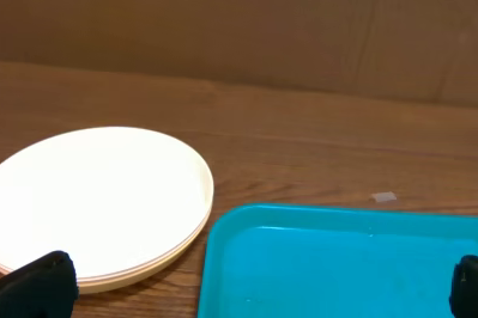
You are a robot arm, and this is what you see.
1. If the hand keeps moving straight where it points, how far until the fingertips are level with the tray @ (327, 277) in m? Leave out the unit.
0.152
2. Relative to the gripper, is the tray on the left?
No
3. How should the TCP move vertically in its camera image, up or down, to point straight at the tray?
down
